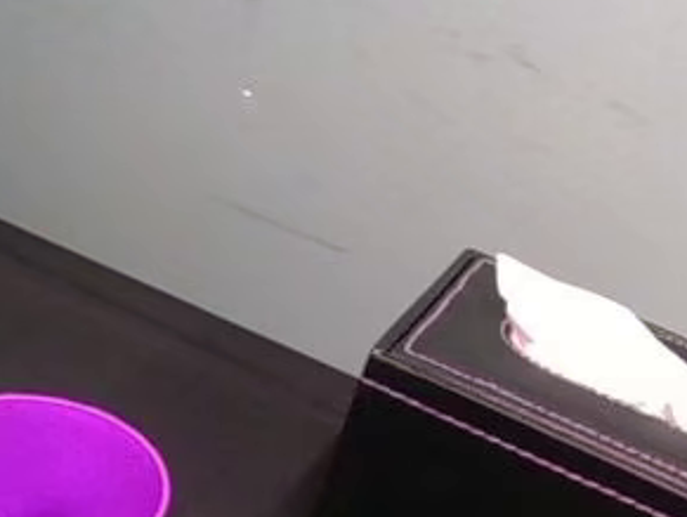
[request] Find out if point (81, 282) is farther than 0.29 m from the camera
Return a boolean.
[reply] true
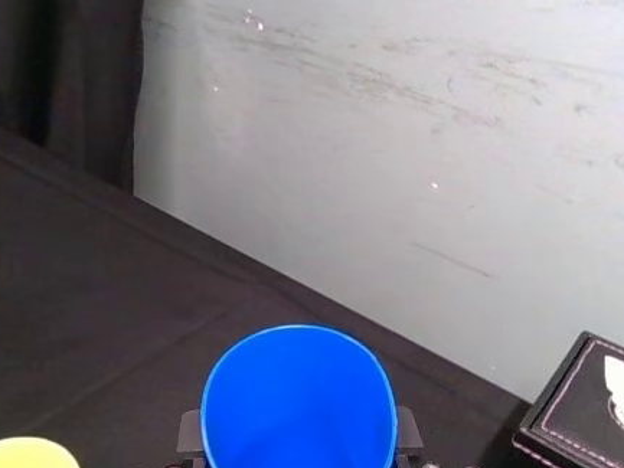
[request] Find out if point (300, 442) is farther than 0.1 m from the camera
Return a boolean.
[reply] true
